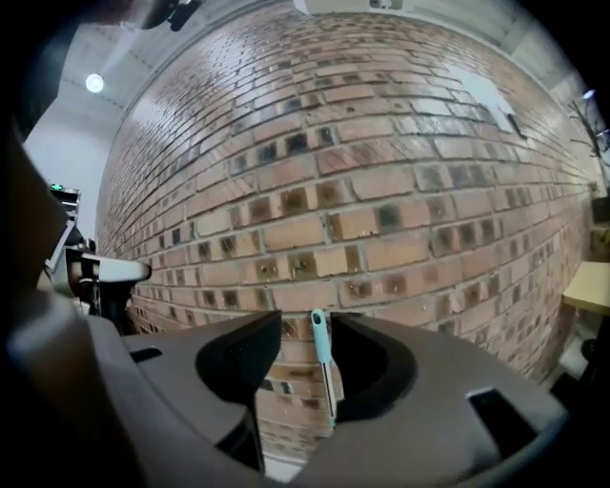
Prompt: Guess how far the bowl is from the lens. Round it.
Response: I don't see any bowl in this image.

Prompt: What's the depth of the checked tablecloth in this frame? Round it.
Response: There isn't a checked tablecloth in this view.

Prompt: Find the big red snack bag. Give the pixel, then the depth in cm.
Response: No big red snack bag in view, so I can't say.

Prompt: depth from camera for the teal-tipped handle
Round it.
Response: 23 cm

